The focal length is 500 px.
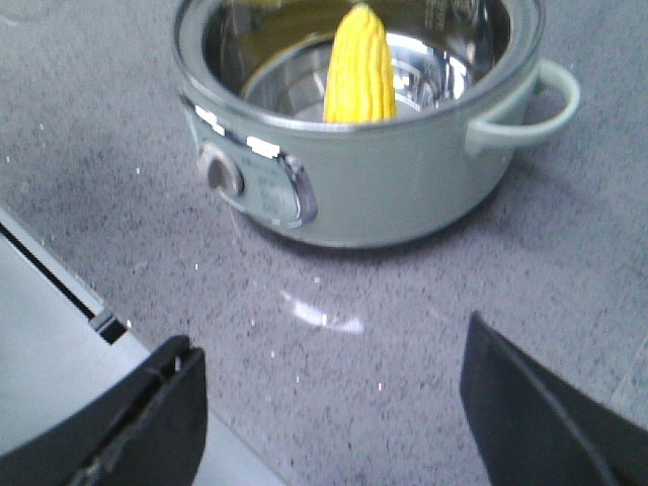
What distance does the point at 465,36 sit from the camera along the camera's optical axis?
367mm

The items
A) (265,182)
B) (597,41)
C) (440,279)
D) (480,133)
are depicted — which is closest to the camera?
(480,133)

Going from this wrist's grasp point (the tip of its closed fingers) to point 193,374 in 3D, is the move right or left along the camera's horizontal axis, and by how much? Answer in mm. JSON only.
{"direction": "left", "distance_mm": 30}

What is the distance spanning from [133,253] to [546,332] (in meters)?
0.304

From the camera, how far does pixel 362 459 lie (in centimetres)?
29.3

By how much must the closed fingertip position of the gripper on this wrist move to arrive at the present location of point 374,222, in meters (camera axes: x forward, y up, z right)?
(0.202, 0.038, 0.031)

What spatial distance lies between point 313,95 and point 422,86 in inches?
3.56

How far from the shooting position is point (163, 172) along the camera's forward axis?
0.439m

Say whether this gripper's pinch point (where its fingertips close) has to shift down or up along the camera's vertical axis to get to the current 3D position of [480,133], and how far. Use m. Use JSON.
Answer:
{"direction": "up", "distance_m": 0.085}

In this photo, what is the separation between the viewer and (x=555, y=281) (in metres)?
0.347

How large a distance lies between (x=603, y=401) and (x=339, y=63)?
280 mm

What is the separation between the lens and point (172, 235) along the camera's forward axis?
15.69 inches

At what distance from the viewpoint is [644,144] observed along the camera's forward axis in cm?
41.2

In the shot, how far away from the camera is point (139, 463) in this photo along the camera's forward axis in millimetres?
82

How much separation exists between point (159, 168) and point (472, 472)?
33.8 cm

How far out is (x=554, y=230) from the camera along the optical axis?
1.219 feet

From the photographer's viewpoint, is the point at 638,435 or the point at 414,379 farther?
the point at 414,379

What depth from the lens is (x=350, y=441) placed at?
0.298 m

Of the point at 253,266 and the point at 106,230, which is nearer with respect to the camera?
the point at 253,266

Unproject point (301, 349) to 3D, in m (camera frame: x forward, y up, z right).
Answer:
(0.334, -0.079, -0.013)

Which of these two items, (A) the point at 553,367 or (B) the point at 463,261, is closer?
(A) the point at 553,367

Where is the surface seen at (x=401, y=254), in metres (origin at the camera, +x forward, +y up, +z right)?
(0.370, -0.017, 0.060)

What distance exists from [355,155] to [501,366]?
0.618 feet

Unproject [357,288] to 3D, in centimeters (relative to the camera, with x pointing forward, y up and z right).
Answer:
(35.7, -4.1, 2.7)

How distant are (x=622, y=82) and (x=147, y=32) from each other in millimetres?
493

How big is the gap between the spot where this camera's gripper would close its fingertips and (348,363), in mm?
217

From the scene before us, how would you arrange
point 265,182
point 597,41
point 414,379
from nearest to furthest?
point 265,182
point 414,379
point 597,41
